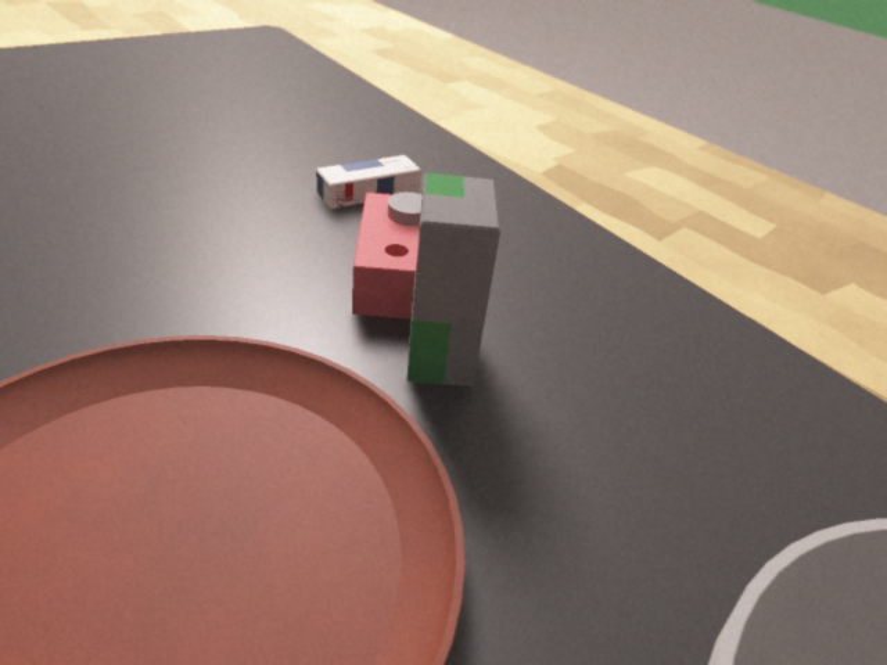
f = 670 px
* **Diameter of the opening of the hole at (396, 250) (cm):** 1.0
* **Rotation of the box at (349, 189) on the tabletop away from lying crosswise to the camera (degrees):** 30
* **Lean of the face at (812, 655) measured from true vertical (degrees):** 33
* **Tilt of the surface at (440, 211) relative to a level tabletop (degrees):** 0
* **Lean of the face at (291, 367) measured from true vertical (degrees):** 56
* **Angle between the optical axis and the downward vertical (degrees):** 51
